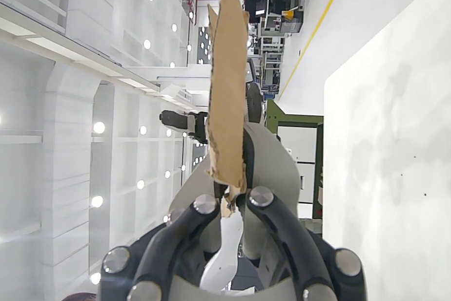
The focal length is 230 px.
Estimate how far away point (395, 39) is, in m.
0.358
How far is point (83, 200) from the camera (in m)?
4.285
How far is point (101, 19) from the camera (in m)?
4.226
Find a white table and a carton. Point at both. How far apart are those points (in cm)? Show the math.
White table: at (450, 184), depth: about 24.8 cm
Carton: at (227, 85), depth: about 10.2 cm
Gap across the image: about 25.1 cm
Depth gap = 24.8 - 10.2 = 14.6 cm
Total distance = sqrt(gap across the image^2 + depth gap^2) = sqrt(25.1^2 + 14.6^2) = 29.0 cm
